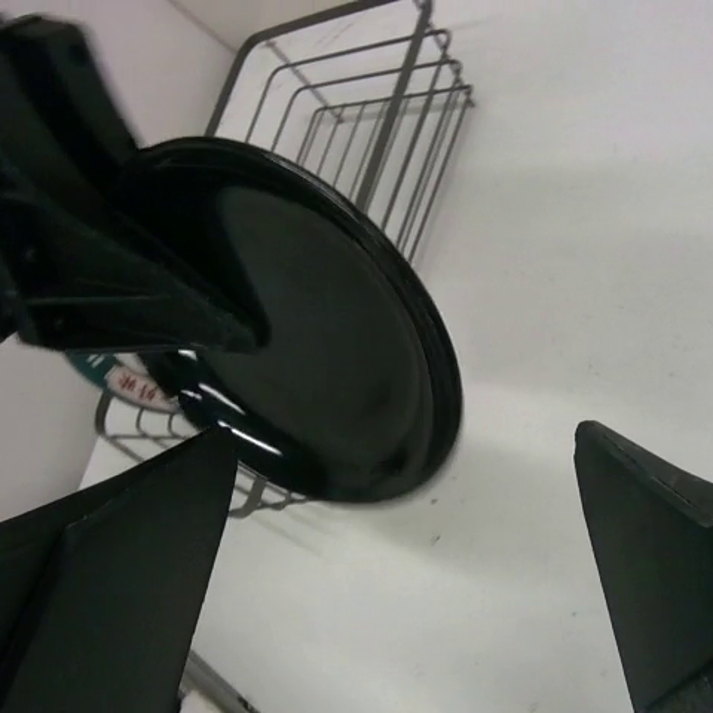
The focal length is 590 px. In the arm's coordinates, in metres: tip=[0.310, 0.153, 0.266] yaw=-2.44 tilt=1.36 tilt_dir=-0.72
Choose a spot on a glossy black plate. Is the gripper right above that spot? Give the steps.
Glossy black plate: at (343, 409)
Where the gripper would land: (666, 542)
Gap right in the picture ≈ -0.062 m
Gap up in the picture ≈ 0.034 m
Picture right, in the arm's axes = (cos(yaw), sin(yaw)) = (cos(-2.44), sin(-2.44)) = (-0.764, -0.645)
Picture up, in the arm's axes = (-sin(yaw), cos(yaw)) = (0.645, -0.764)
Move = gap right · picture right + gap up · picture up = -0.062 · (-0.764, -0.645) + 0.034 · (0.645, -0.764) = (0.069, 0.014) m
Target = tip + move = (0.310, 0.153) + (0.069, 0.014) = (0.379, 0.167) m
Length of the move = √(0.069² + 0.014²) = 0.070 m
Lined up (within 0.02 m)? 0.070 ≥ 0.02, so no
